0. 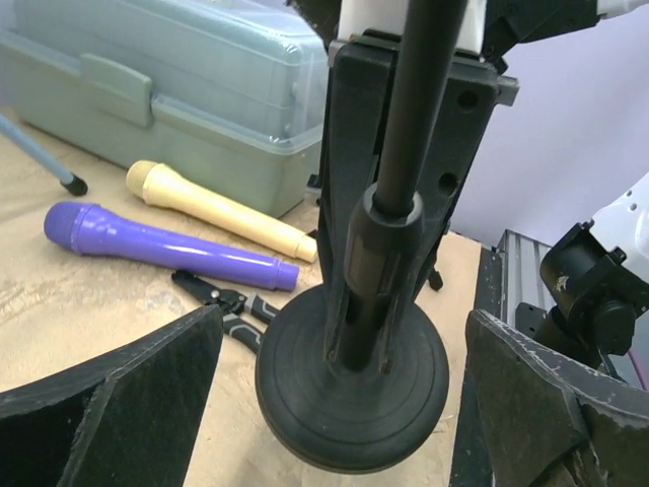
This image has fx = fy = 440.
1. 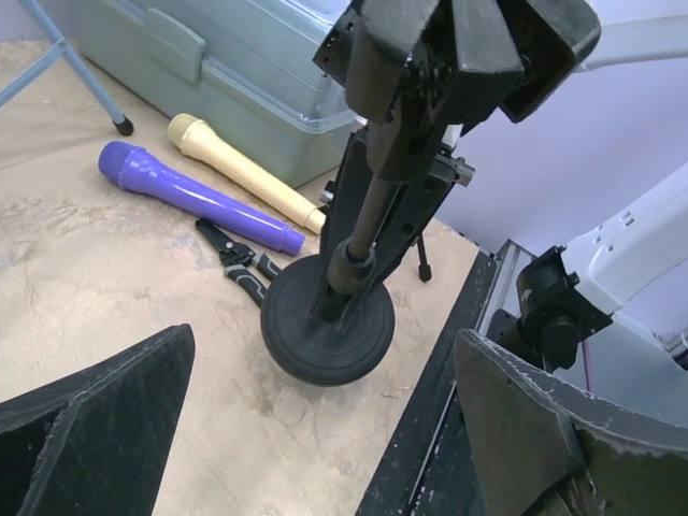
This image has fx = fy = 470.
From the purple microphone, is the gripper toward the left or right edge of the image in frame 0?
right
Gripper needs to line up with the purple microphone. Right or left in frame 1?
left
